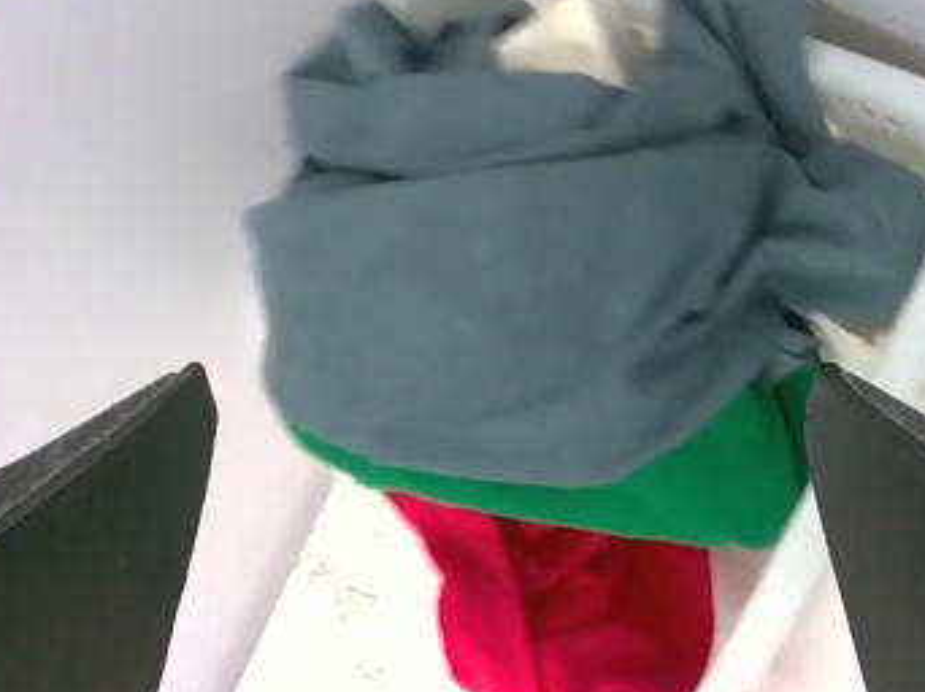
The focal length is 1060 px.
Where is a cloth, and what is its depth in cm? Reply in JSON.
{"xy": [515, 263], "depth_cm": 36.4}
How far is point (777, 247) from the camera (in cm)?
35.6
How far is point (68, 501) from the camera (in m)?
0.10
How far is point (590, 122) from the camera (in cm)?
36.5
